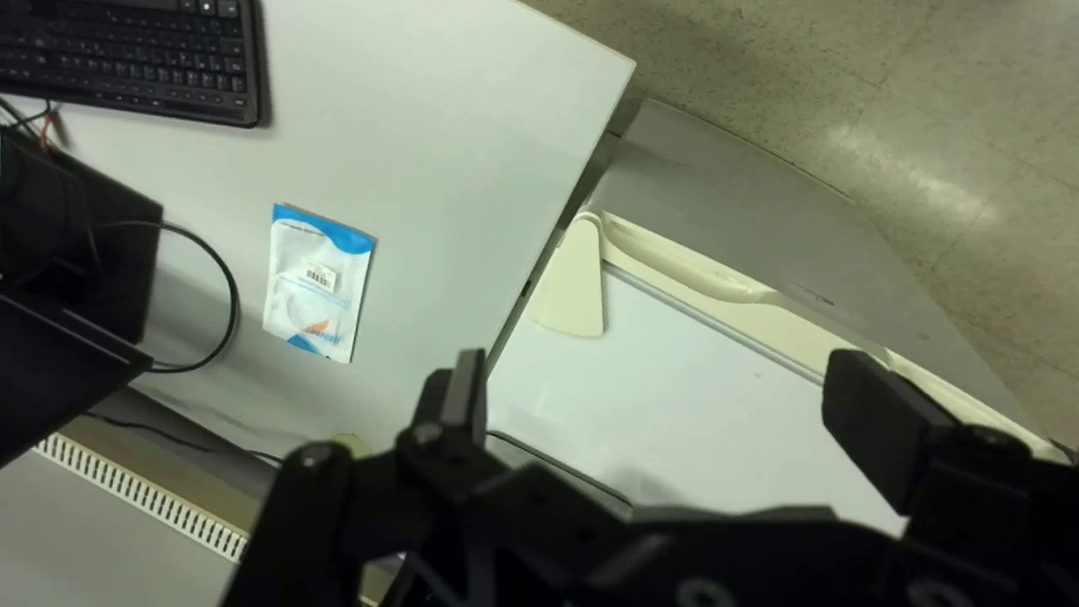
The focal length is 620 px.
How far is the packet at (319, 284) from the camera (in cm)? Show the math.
Physical size ≈ 12.2 cm
Edge pixels: (268, 274), (364, 294)
Size in the image = √((364 - 268)² + (294 - 274)²) = 98 px
Depth = focal length × physical size / size in the image = 620 × 12.2 / 98 = 77.2 cm
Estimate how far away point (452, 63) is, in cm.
57.7
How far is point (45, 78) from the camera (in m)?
0.67
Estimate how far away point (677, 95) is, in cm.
120.6
